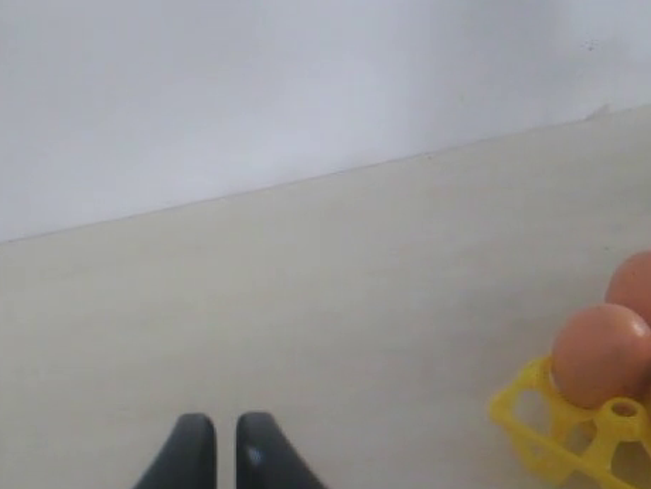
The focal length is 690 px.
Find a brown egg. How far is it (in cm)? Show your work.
Location: (605, 349)
Edge pixels: (591, 308), (614, 398)
Apparent size = sqrt((614 - 591)^2 + (398 - 308)^2) = 93 px
Real size ≈ 4.0 cm
Depth = focal length * real size / apparent size = 690 * 4.0 / 93 = 29.7 cm
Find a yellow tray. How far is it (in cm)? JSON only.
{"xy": [551, 451], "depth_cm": 31.0}
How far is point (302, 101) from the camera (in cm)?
64.7
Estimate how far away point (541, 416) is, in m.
0.348
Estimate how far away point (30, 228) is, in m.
0.686
